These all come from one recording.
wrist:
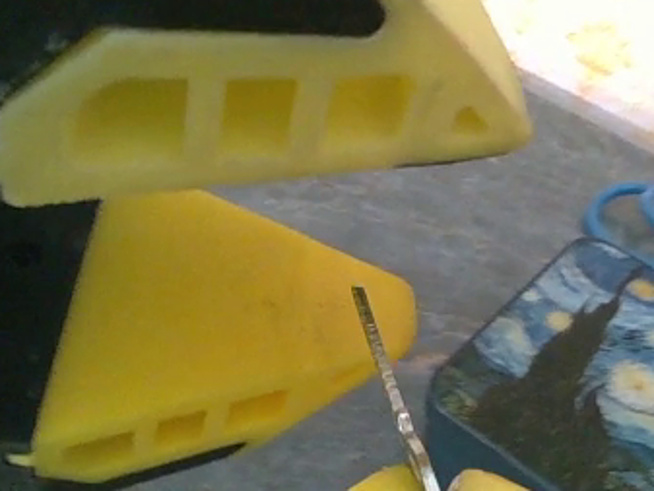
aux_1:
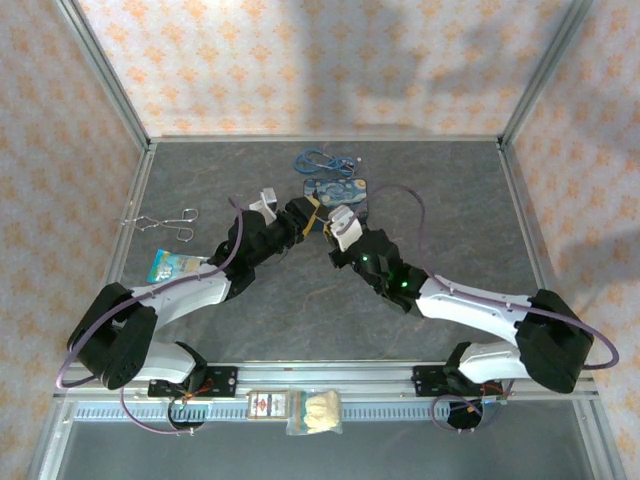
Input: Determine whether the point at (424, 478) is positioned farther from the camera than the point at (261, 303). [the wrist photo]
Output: nope
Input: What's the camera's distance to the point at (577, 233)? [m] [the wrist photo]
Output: 0.455 m
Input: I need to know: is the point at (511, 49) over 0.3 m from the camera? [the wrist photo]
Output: yep
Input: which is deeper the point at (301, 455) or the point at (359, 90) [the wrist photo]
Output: the point at (301, 455)
